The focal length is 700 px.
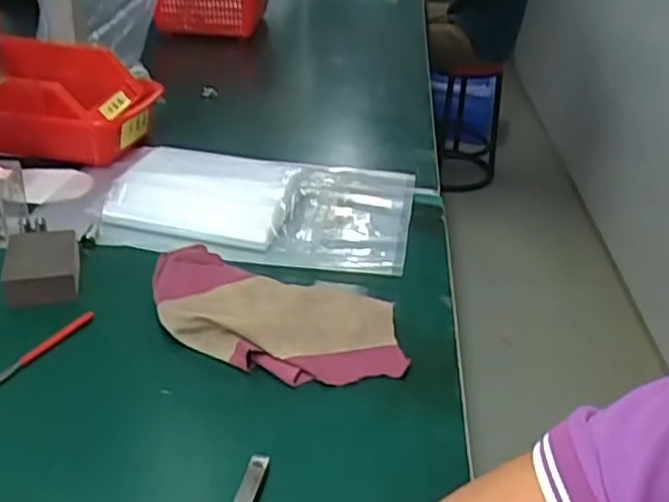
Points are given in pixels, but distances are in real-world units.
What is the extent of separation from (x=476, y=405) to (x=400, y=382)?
4.992 feet

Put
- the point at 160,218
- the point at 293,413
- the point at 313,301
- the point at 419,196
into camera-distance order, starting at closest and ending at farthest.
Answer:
1. the point at 293,413
2. the point at 313,301
3. the point at 160,218
4. the point at 419,196

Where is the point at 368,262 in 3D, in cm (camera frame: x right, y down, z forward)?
(2.9, 1.0, 59.2)

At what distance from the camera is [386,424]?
0.440m

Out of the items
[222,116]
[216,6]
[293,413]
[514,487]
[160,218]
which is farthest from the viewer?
[216,6]

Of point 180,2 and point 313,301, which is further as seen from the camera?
point 180,2

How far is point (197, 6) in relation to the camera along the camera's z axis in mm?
1291

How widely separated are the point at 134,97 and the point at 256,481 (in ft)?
1.859

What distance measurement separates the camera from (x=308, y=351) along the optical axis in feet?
1.550

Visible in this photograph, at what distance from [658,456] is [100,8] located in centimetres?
91.5

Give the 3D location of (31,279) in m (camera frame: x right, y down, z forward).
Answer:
(-0.220, 0.021, 0.512)

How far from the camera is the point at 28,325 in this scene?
1.679ft

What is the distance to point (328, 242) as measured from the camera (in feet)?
2.035

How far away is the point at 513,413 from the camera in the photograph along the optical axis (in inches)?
75.41

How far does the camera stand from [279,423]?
0.435 metres

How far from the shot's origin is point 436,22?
6.886 feet

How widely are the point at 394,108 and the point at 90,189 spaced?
0.404 meters

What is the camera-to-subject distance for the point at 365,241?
631 millimetres

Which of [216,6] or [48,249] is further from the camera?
[216,6]

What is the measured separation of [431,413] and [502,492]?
0.385ft

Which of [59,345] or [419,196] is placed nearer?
[59,345]

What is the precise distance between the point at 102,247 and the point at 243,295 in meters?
0.187

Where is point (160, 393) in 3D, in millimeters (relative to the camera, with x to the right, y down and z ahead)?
(-112, 93, 455)
